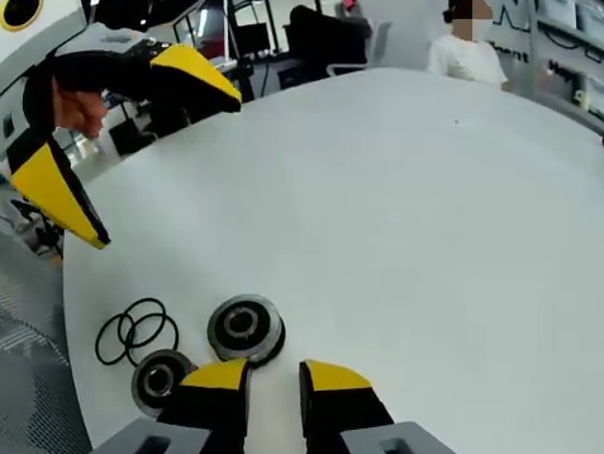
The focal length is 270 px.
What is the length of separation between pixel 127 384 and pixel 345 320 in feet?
0.474

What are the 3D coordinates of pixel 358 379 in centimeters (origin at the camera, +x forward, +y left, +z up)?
(8.4, -2.1, -5.4)

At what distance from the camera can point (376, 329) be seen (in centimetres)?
14.5

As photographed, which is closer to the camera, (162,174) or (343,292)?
(343,292)

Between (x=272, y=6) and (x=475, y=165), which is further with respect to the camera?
(x=272, y=6)

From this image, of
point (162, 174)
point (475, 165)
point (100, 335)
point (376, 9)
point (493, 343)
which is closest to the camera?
point (493, 343)

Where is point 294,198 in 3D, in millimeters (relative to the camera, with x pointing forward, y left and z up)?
(255, 7, 27)

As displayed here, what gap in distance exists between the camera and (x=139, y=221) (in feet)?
0.854

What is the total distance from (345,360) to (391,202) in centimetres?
15.0

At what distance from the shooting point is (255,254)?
20.3 centimetres

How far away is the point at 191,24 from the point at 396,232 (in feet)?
17.743

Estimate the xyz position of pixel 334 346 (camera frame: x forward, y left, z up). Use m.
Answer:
(0.140, -0.019, -0.067)

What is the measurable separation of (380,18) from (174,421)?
2455mm

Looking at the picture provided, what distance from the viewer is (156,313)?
163mm

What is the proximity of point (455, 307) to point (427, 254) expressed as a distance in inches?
1.90

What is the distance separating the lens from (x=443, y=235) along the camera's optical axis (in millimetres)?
195

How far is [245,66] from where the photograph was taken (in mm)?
639

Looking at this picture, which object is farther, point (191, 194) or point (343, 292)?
point (191, 194)

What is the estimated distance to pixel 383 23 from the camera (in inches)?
61.89

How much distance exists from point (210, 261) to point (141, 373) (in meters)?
0.105

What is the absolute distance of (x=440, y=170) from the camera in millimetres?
269

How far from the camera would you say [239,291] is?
0.176 m

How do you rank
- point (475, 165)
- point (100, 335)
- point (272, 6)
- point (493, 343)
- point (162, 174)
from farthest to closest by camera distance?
point (272, 6), point (162, 174), point (475, 165), point (100, 335), point (493, 343)
